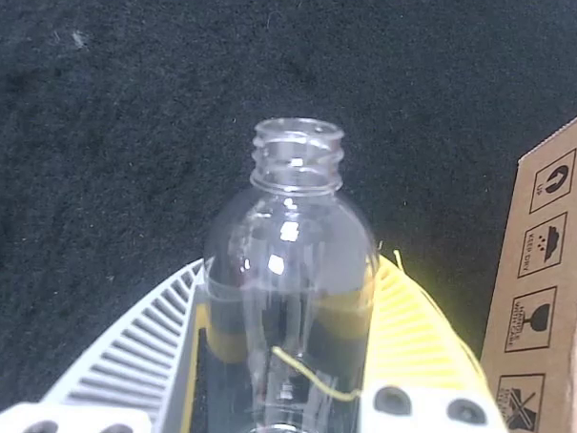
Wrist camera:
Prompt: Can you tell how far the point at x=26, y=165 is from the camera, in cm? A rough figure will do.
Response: 17 cm.

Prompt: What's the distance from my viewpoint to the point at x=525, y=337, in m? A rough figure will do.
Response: 0.16 m.

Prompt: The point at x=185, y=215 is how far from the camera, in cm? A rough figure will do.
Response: 18 cm.

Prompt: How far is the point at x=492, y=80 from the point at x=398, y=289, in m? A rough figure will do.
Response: 0.17 m.

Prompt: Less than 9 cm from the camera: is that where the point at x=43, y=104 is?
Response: No.

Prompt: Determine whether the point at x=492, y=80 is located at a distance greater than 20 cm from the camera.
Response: Yes.

